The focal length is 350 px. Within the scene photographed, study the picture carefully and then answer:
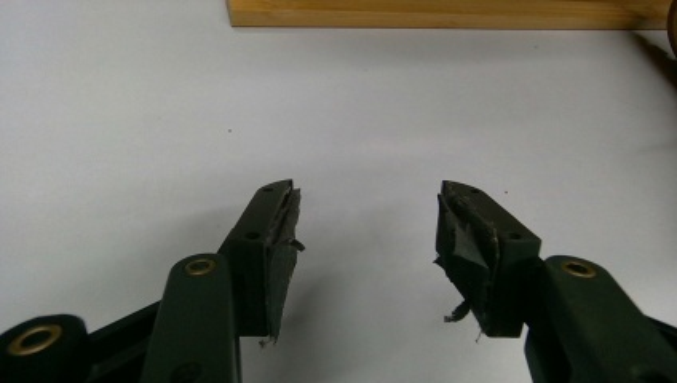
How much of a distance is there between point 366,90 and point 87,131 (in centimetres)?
13.2

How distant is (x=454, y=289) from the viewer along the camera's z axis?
0.145 metres

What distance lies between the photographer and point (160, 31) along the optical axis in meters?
0.176

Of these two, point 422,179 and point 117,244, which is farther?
point 422,179

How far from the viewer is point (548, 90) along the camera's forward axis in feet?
0.762

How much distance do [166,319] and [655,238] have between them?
24.0 cm

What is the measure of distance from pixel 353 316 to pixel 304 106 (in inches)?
4.05

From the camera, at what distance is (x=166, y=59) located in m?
0.168

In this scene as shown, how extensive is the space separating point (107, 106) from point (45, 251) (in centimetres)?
6.5

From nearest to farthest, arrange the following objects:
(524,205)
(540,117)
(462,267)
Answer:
(462,267), (524,205), (540,117)

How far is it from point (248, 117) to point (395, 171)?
74 millimetres

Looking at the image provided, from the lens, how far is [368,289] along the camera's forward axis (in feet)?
0.449

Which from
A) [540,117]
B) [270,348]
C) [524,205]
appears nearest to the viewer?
[270,348]

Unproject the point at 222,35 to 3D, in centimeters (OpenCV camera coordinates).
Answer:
(-6.2, -8.3, 18.4)

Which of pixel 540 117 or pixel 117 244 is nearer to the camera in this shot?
pixel 117 244

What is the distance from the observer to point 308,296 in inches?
5.13

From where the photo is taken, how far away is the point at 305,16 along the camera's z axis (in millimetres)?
197

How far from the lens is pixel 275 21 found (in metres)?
0.193

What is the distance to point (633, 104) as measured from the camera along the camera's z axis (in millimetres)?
249

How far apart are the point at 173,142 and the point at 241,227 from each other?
88mm

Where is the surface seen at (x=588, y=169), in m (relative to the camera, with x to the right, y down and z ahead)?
(0.147, -0.013, 0.203)

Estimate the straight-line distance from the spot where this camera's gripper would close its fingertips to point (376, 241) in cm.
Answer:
3.7

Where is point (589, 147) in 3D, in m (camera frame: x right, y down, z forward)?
(0.156, -0.027, 0.213)

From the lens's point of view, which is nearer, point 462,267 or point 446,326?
point 462,267

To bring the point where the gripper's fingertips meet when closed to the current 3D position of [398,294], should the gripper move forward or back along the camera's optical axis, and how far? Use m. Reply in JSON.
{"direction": "forward", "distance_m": 0.025}

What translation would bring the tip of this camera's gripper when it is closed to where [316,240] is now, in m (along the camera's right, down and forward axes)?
(-0.018, 0.012, 0.028)

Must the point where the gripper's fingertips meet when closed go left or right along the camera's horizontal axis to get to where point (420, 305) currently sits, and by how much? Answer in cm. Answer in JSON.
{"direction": "right", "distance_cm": 2.3}
